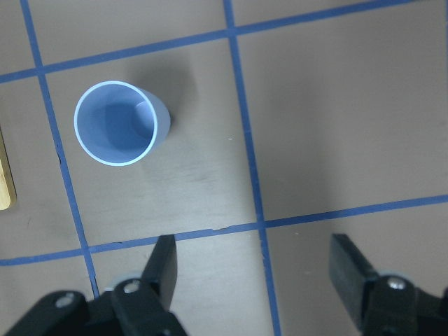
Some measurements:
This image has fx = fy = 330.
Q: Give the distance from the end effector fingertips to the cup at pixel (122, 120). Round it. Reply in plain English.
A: Measured at the fingertips, my distance to the cup at pixel (122, 120) is 29 cm.
